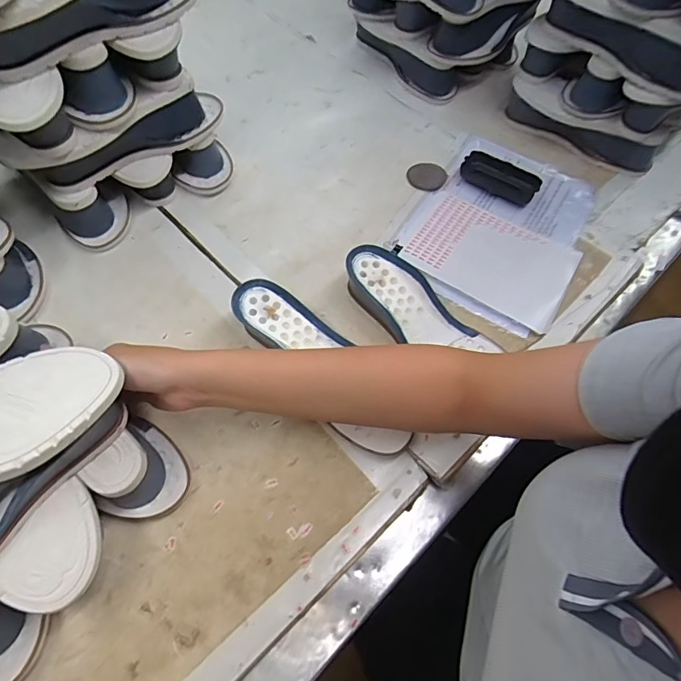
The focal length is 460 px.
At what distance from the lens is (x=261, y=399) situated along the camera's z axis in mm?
393

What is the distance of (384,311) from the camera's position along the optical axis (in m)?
0.511

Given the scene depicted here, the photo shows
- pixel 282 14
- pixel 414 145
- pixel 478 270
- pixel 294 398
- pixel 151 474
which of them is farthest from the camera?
pixel 282 14

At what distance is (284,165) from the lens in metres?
0.679

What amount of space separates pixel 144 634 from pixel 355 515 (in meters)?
0.206

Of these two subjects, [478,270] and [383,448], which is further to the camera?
[478,270]

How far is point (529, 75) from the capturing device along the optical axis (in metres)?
0.679

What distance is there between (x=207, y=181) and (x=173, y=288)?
182mm

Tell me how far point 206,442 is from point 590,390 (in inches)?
13.98

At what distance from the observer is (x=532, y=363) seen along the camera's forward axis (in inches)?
14.36

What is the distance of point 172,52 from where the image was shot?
51.2cm

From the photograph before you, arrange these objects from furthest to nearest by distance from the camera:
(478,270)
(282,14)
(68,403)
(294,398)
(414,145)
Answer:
(282,14) → (414,145) → (478,270) → (294,398) → (68,403)

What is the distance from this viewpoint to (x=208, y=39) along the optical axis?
830 mm

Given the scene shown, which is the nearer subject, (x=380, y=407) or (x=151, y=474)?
(x=380, y=407)

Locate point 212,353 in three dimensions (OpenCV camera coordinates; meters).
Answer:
(-0.109, 0.011, 0.389)

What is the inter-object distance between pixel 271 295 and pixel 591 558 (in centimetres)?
37.5

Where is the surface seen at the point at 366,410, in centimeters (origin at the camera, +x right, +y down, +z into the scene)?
(2.3, 6.0, 39.6)

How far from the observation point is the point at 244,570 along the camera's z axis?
42.0cm

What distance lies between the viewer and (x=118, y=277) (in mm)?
563

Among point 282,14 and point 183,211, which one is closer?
point 183,211

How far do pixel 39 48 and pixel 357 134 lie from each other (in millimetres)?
432

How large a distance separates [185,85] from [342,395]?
1.410 ft

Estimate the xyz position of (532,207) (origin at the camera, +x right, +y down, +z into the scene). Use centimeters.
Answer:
(27.2, -18.8, 65.1)
